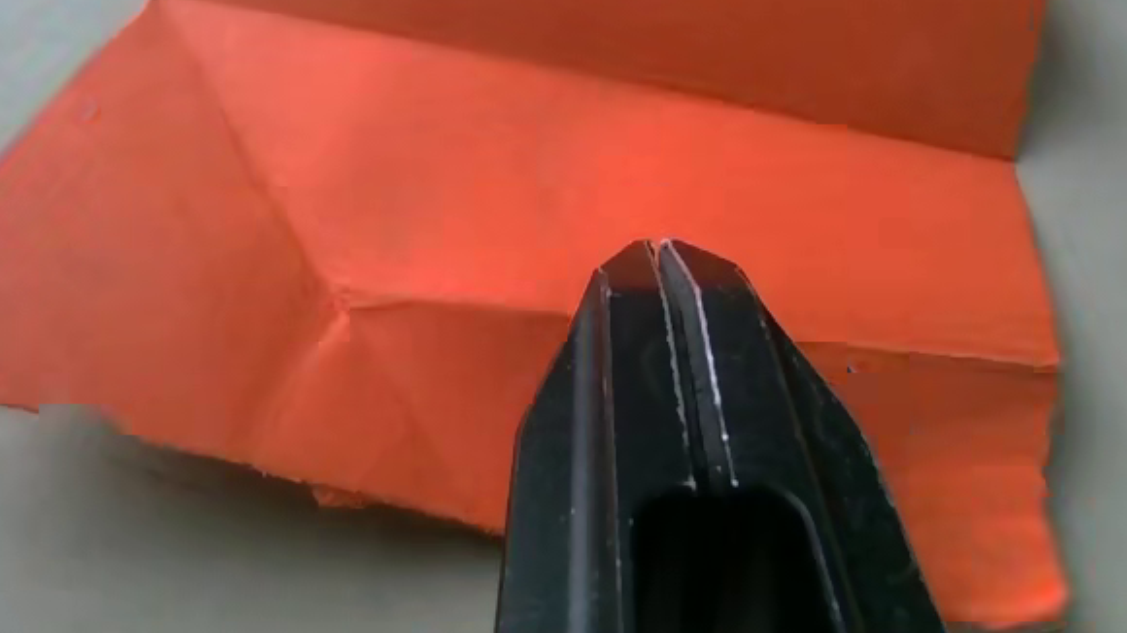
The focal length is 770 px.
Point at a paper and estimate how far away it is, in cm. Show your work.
Location: (510, 14)
Edges: (97, 56), (1030, 235)
Size in the image = √((1030 − 97)² + (235 − 56)²) = 950 px
Real size ≈ 14.5 cm
Depth = focal length × real size / size in the image = 770 × 14.5 / 950 = 11.8 cm
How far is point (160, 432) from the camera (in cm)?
8.1
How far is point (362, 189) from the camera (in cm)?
10.4
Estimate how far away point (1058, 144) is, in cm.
13.0
